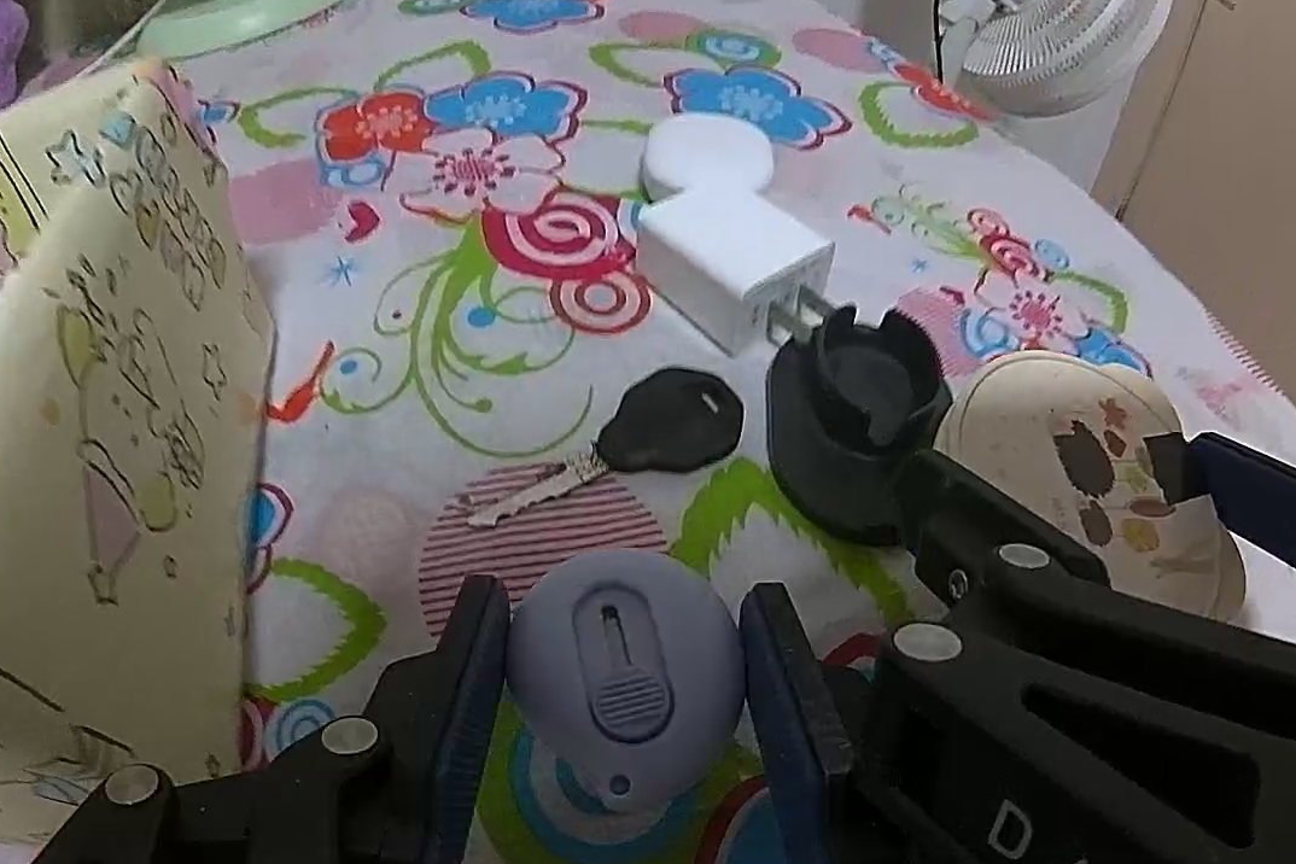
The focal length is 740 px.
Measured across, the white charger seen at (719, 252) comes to 2 inches.
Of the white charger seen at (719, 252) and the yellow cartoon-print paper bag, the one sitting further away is the white charger.
